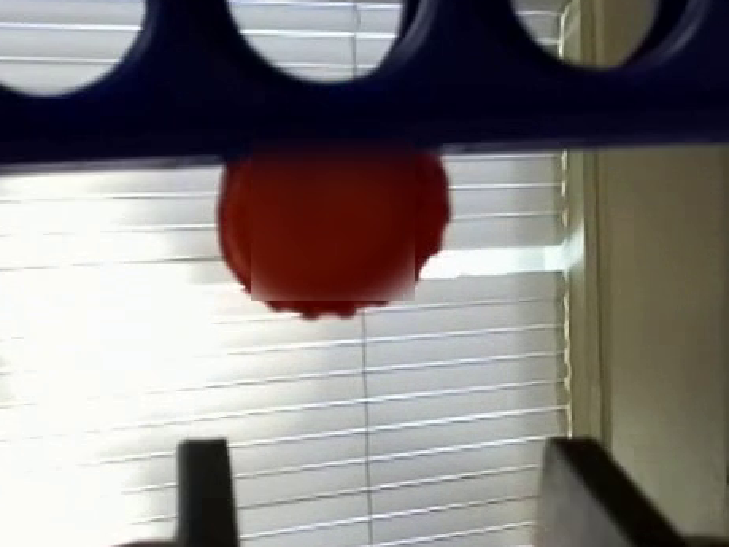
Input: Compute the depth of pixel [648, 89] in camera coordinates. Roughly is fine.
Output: It's 15 cm away.
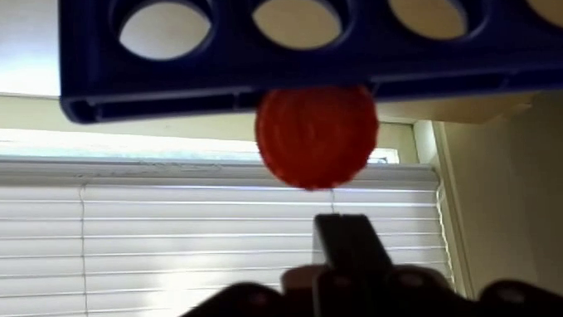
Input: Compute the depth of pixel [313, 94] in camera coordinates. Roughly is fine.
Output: It's 15 cm away.
